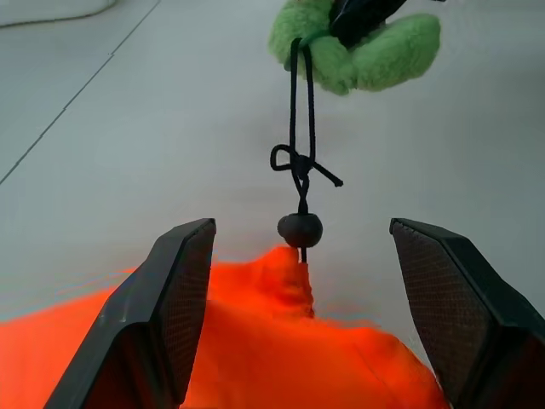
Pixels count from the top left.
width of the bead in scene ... 1.8 cm
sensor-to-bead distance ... 13.2 cm
